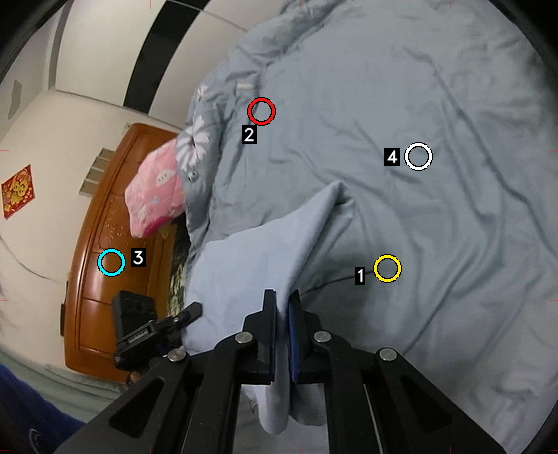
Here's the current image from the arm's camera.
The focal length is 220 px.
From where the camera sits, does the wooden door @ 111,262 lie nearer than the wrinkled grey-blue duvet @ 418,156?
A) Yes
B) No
B)
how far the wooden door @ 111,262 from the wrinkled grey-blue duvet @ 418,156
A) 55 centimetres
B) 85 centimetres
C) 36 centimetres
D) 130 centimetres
D)
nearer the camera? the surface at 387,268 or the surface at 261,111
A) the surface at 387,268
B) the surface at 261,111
A)
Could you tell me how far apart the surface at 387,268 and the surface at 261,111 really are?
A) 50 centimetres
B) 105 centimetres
A)
